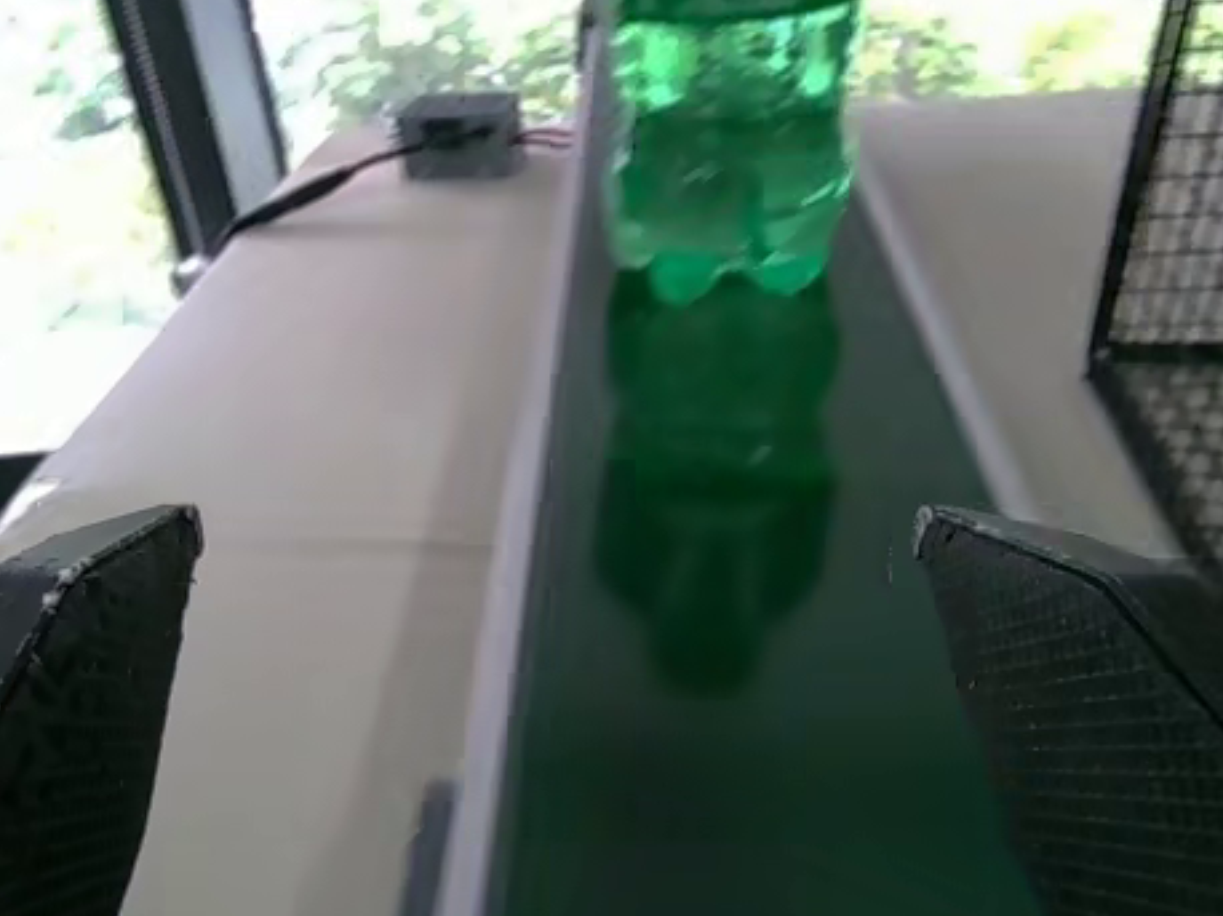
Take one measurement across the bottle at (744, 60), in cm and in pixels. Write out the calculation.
Physical span ≈ 6.0 cm
Edge pixels: (612, 60), (850, 60)
Apparent span = 850 − 612 = 238 px
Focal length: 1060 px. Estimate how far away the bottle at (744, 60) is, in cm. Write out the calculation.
Depth = focal length × physical span / apparent span = 1060 × 6.0 / 238 = 26.7 cm
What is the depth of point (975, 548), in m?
0.091
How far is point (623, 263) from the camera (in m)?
0.300
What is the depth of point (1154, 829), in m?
0.067
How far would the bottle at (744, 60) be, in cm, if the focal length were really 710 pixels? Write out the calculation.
Depth = focal length × physical span / apparent span = 710 × 6.0 / 238 = 17.9 cm
